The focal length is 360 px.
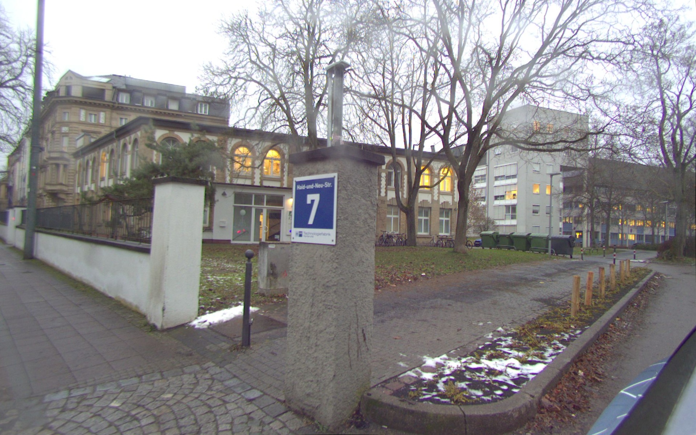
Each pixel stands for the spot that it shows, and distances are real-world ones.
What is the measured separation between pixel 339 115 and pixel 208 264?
876 cm

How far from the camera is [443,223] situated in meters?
31.6

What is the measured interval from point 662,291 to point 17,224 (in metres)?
25.3

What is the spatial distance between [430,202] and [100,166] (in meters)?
28.2

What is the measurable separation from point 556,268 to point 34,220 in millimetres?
18276

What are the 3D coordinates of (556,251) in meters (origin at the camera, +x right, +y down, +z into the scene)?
(13.42, 2.31, 22.65)

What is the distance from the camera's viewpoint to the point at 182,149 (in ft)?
60.1

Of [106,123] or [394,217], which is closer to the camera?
[394,217]

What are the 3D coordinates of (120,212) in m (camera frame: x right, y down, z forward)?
(-4.18, -0.01, 6.77)

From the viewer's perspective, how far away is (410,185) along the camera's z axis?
23912mm

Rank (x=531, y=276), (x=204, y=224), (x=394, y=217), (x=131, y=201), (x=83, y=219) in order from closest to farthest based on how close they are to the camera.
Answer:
(x=204, y=224)
(x=131, y=201)
(x=83, y=219)
(x=531, y=276)
(x=394, y=217)

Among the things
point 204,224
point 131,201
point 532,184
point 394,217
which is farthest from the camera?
point 532,184

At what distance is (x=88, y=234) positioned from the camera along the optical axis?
27.7 feet

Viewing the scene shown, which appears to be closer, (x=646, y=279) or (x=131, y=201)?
(x=131, y=201)

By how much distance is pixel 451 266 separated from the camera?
37.9 ft

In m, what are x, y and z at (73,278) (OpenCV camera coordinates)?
(-6.28, 1.46, 8.38)

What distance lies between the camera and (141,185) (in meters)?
17.2

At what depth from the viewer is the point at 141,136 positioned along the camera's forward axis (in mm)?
23599

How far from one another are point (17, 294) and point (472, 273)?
10.5 m

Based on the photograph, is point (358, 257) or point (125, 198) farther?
point (358, 257)

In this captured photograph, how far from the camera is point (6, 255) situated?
1348 cm

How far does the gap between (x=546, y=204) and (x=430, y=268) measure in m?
50.9

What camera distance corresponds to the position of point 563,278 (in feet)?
33.3
